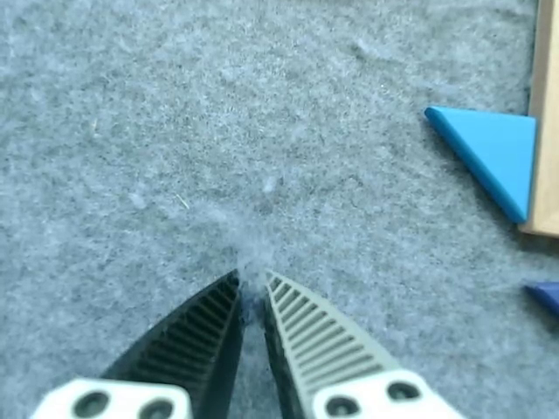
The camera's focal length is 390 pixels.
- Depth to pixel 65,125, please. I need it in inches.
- Maybe 5.3in.
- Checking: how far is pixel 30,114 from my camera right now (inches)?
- Estimated at 5.3in.
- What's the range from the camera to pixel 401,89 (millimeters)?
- Maybe 134mm.
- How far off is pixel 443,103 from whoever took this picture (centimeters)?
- Roughly 13.4cm.
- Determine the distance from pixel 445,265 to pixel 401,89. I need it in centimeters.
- Around 6.1cm.
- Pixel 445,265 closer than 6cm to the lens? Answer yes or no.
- No.
